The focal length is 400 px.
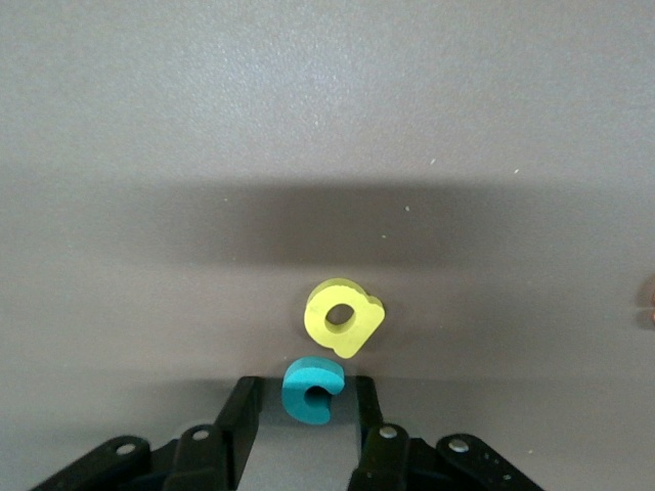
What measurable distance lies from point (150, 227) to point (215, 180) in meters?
0.029

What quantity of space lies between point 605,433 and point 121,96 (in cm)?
22.3

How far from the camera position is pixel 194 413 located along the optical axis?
15.8 centimetres

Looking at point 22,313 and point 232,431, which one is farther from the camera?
point 22,313

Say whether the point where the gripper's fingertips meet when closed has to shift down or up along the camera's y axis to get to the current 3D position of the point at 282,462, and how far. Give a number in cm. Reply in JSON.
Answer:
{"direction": "down", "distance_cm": 2.7}

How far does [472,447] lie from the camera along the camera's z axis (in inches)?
4.16

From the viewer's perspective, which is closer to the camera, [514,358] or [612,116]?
[612,116]

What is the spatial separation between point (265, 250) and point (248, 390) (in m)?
0.054

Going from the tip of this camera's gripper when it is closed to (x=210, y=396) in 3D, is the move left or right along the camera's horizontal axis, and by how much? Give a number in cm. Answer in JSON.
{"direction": "left", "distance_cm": 3.7}

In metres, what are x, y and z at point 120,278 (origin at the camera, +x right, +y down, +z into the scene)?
(-0.077, 0.011, 0.144)

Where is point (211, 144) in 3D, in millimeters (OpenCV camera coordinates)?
(-40, -35, 132)

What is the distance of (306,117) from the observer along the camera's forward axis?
5.10 inches

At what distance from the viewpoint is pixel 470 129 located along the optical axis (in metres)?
0.131

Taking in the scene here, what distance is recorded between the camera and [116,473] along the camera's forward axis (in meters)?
0.098

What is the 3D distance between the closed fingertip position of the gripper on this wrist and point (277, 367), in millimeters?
22

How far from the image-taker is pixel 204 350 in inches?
5.95

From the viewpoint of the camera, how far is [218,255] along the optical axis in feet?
0.464

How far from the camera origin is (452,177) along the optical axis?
0.135 metres

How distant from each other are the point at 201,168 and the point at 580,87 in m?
0.127

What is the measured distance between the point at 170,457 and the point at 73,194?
92 millimetres

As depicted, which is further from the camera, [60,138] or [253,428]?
[253,428]

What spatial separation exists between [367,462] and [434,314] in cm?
6.6

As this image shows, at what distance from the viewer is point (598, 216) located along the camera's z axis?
0.454ft

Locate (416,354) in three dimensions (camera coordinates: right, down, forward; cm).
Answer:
(3.3, 4.0, 15.2)

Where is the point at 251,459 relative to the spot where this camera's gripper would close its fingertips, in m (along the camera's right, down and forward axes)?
(-0.023, 0.025, 0.000)
